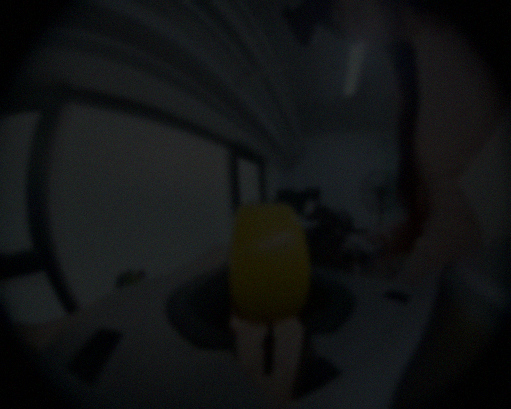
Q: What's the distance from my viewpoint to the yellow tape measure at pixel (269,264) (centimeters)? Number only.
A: 6.3
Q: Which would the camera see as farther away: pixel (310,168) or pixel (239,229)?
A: pixel (310,168)
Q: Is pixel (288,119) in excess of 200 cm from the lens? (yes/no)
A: no
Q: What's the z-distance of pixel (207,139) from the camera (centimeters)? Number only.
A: 111.8
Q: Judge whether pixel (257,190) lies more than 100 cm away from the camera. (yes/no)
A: yes
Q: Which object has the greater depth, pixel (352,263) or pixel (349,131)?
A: pixel (349,131)
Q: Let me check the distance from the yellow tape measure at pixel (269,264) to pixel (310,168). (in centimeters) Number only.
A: 306.0
